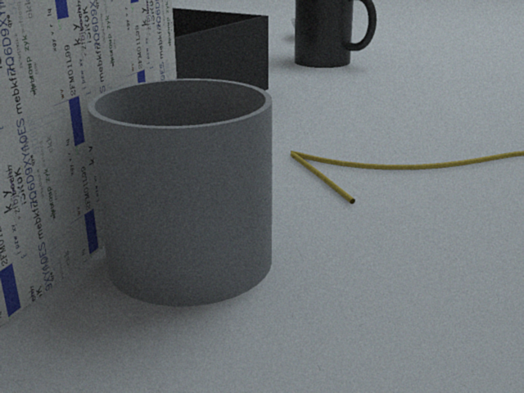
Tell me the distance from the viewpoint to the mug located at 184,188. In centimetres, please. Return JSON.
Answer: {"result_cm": 26.5}
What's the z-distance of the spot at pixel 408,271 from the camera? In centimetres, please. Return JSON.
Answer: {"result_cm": 31.7}
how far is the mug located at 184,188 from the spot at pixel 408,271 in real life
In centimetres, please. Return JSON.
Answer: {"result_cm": 12.6}
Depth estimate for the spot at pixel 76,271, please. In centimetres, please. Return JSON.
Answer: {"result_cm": 31.9}
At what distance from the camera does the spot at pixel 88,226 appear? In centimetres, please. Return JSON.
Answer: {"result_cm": 32.4}
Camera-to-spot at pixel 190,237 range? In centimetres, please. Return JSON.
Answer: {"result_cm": 27.5}
